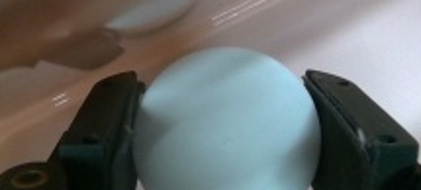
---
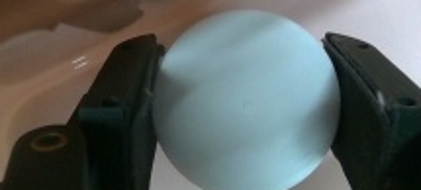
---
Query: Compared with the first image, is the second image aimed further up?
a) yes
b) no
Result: b
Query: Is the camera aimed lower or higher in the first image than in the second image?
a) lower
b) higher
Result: b
